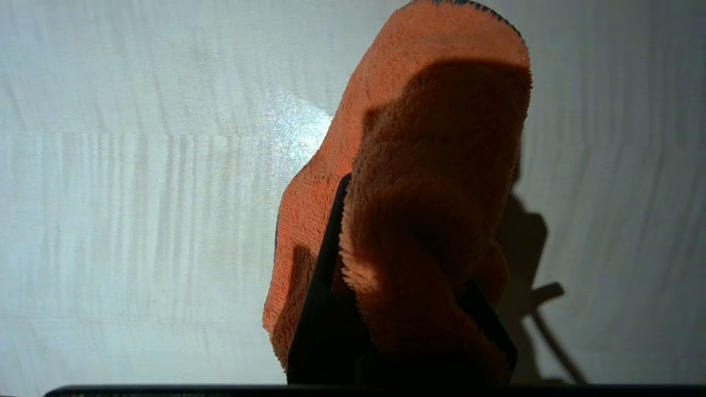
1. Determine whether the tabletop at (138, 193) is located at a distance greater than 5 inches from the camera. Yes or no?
Yes
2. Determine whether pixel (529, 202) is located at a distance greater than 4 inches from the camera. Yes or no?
Yes
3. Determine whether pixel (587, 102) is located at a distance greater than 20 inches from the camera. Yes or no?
No
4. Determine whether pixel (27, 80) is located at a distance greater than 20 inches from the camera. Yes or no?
No
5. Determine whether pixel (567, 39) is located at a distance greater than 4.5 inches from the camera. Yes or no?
Yes
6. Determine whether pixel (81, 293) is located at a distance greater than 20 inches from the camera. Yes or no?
No
